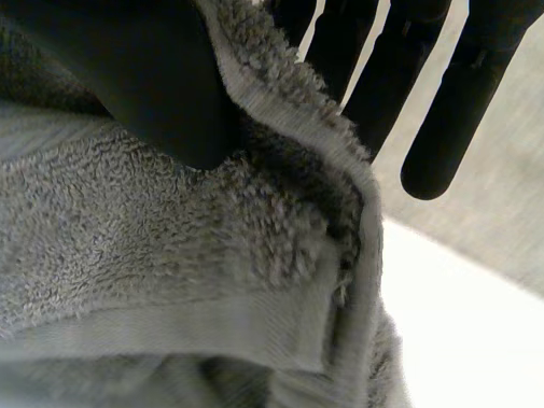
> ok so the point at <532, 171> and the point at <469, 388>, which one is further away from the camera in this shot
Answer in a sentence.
The point at <532, 171> sits farther back.
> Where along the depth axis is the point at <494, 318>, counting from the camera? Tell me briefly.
Roughly 47.8 cm from the viewpoint.
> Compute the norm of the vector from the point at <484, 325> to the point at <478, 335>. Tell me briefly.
Somewhere around 3.1 cm.
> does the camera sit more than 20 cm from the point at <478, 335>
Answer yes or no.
Yes
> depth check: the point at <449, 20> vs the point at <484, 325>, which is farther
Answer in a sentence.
It would be the point at <449, 20>.
